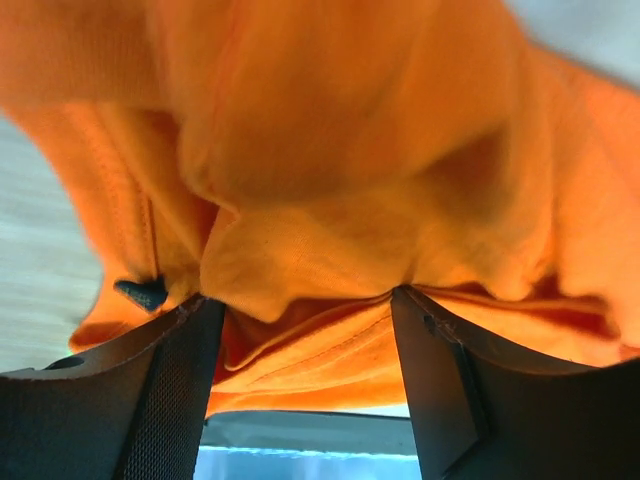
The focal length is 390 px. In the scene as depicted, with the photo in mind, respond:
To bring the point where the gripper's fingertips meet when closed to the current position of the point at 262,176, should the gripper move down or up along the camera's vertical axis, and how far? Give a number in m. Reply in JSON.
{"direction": "up", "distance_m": 0.034}

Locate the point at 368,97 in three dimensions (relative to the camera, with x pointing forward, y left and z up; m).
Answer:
(0.085, -0.010, 0.032)

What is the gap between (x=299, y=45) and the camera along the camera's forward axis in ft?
0.25

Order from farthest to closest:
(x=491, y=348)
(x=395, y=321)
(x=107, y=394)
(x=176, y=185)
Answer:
(x=395, y=321) > (x=176, y=185) > (x=491, y=348) > (x=107, y=394)

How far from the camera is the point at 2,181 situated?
0.10 meters

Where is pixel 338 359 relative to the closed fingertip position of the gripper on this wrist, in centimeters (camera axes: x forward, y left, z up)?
(1.6, -1.1, -3.1)

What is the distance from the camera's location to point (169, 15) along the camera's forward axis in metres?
0.07

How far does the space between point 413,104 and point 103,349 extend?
8.6 centimetres

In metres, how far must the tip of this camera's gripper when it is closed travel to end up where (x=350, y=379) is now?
0.06

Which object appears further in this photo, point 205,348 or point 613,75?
point 205,348

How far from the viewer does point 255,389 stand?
0.573 feet

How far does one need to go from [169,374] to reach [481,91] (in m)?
0.09

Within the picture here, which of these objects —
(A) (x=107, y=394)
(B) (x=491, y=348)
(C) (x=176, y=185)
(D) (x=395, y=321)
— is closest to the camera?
(A) (x=107, y=394)

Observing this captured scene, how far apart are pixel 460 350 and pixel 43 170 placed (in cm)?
11.2

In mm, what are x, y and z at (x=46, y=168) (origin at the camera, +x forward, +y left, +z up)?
(100, 71, 19)

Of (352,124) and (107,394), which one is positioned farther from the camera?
(352,124)

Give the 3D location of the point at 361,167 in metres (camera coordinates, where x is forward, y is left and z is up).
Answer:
(0.096, -0.010, 0.018)

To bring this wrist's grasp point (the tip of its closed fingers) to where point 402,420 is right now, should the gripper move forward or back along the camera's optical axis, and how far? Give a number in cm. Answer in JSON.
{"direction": "forward", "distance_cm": 15.1}

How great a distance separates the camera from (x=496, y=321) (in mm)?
147

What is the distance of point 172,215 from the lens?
4.41 inches

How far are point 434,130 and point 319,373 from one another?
0.391 ft

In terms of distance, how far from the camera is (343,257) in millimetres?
122

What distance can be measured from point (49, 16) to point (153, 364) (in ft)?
0.23

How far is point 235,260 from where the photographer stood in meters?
0.12

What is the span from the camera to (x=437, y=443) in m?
0.10

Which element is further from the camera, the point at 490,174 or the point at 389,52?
the point at 490,174

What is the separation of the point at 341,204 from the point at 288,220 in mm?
15
